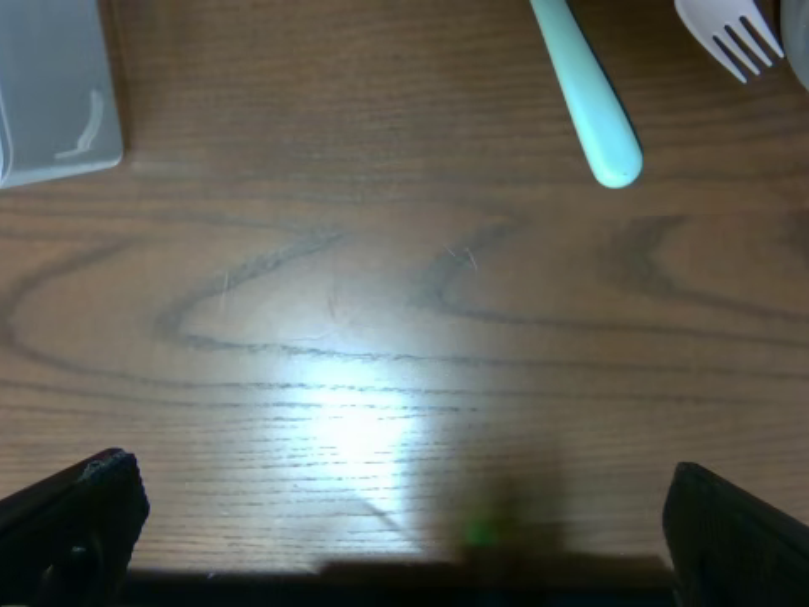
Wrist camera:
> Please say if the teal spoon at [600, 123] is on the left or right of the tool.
right
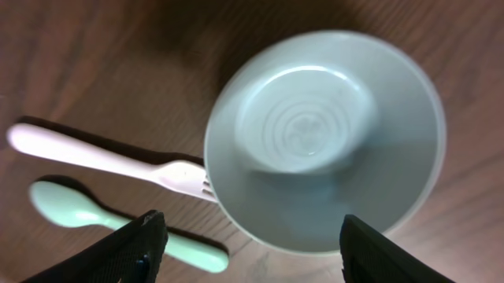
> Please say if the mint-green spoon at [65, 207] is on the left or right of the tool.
left
